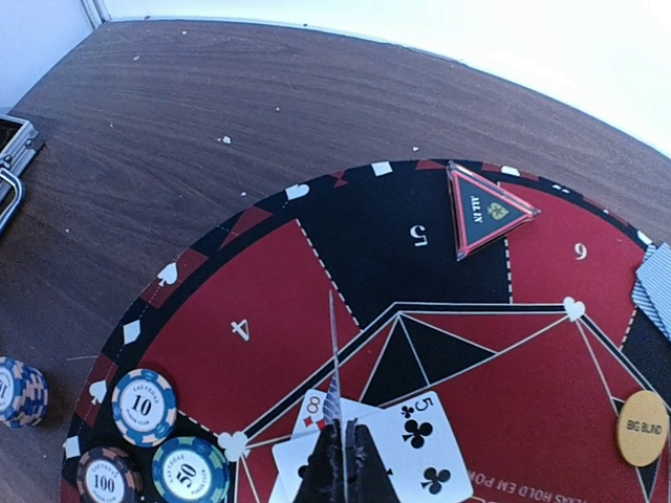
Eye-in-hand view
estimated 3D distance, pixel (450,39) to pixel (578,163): 179 mm
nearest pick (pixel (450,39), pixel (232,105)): Pixel (232,105)
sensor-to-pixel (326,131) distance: 251 mm
